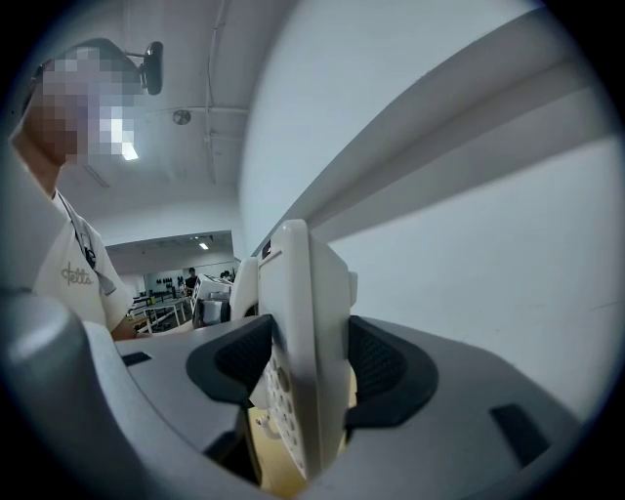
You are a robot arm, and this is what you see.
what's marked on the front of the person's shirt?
there's some cursive-style lettering on it.
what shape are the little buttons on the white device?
rounded, like ovals
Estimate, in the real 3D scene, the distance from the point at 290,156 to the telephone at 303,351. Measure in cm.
59.6cm
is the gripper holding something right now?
yes, it has a white device between its jaws.
